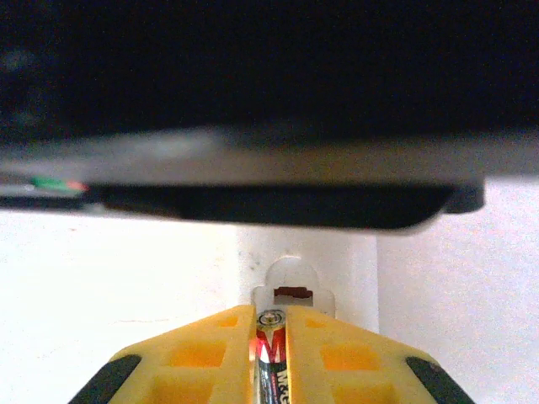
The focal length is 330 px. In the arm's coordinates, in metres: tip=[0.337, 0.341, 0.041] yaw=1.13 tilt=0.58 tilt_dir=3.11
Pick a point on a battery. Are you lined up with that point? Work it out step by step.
Battery: at (272, 370)
Where the gripper would land: (272, 320)
Gap right in the picture ≈ 0.000 m
Gap up in the picture ≈ -0.014 m
Picture right, in the arm's axes = (cos(yaw), sin(yaw)) = (cos(1.13), sin(1.13)) = (0.427, 0.904)
Picture up, in the arm's axes = (-sin(yaw), cos(yaw)) = (-0.904, 0.427)
Move = gap right * picture right + gap up * picture up = 0.000 * (0.427, 0.904) + (-0.014) * (-0.904, 0.427) = (0.013, -0.006) m
Goal = tip + move = (0.337, 0.341) + (0.013, -0.006) = (0.350, 0.335) m
Length of the move = sqrt(0.013^2 + (-0.006)^2) = 0.014 m
Lined up (within 0.02 m)? 0.014 < 0.02, so yes
